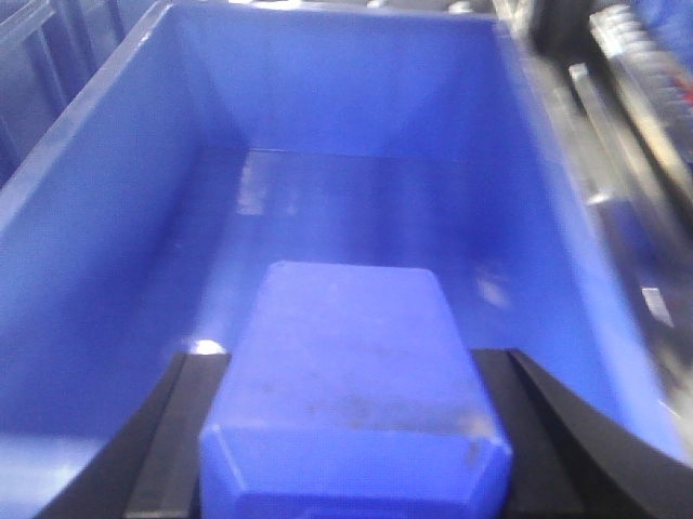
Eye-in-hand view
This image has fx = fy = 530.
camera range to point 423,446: 6.8 centimeters
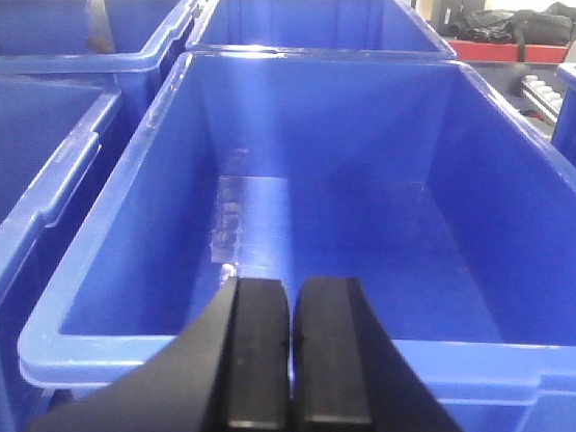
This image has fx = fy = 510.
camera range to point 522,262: 44.0 centimeters
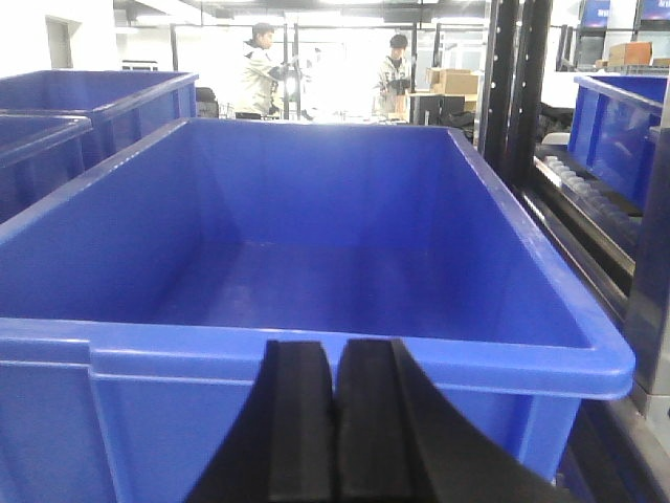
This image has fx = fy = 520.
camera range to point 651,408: 40.2 centimeters
